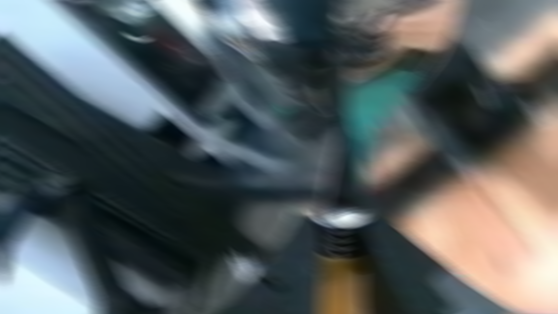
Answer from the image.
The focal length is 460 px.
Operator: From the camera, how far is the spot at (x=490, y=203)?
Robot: 0.52 metres.
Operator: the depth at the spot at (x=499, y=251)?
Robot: 0.47 metres.
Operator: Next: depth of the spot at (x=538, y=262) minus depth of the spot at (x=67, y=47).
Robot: -2.66 metres.
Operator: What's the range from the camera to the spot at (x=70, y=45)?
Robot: 3.09 metres.
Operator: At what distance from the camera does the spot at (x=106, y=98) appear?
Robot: 3.26 metres.
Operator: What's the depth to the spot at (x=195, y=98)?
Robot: 3.49 metres.
